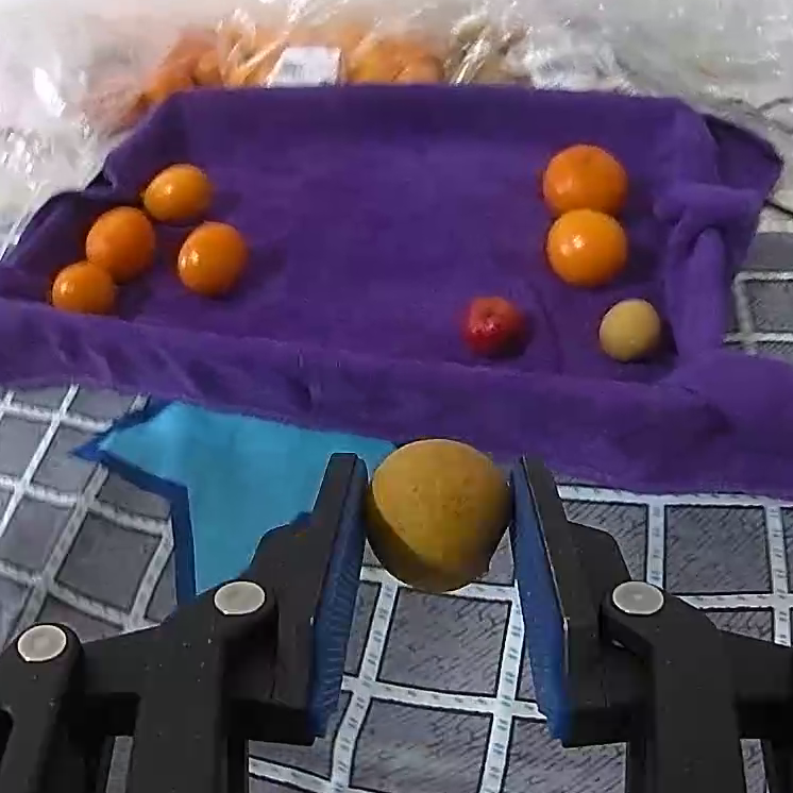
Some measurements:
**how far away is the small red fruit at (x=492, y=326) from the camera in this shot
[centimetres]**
approximately 25.0 cm

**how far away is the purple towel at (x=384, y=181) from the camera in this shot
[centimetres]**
approximately 35.6 cm

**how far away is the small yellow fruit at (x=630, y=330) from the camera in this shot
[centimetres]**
approximately 24.0 cm

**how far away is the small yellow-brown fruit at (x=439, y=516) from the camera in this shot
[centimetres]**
approximately 10.5 cm

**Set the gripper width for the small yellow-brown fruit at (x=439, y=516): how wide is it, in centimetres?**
approximately 2.5 cm

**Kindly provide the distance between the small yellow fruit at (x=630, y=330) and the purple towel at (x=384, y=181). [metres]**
approximately 0.174 m

